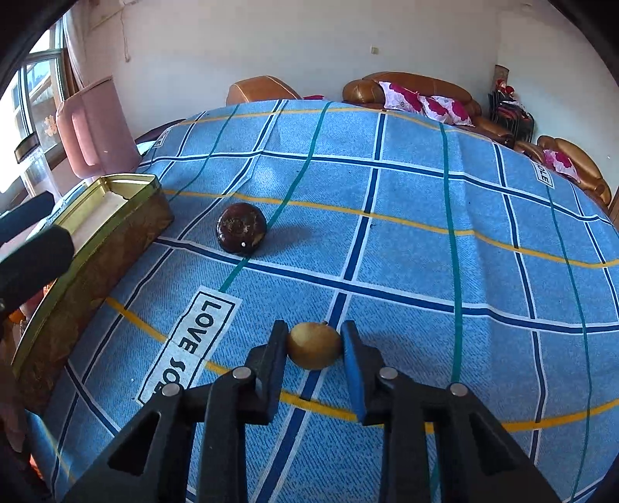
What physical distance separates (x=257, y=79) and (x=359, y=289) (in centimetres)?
145.0

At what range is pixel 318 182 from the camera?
233 millimetres

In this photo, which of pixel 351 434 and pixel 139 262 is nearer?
pixel 351 434

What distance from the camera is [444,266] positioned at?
0.157m

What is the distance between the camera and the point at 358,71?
189.0 cm

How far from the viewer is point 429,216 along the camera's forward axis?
0.637 ft

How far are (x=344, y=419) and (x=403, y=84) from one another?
2.848m

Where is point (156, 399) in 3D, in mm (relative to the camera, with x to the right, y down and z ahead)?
(-51, 43, 56)

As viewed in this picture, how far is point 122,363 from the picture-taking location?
115mm

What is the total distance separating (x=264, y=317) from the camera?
0.462 feet

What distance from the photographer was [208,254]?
0.590ft

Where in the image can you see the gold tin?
(96, 236)

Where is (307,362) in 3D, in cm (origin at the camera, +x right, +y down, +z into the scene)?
(-0.2, 4.4, 10.3)

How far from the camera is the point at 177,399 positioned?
59 mm

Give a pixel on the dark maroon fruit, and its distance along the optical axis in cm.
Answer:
[241, 228], 16.8 cm

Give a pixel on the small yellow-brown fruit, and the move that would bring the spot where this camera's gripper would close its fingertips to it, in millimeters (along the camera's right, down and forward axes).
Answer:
[314,345], offset (0, -1, -26)

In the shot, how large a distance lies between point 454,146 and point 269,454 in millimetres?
321

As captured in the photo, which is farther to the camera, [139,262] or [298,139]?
[298,139]

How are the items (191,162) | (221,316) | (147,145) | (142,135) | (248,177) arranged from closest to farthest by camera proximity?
(221,316)
(248,177)
(191,162)
(147,145)
(142,135)

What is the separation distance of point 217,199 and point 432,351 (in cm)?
24.2
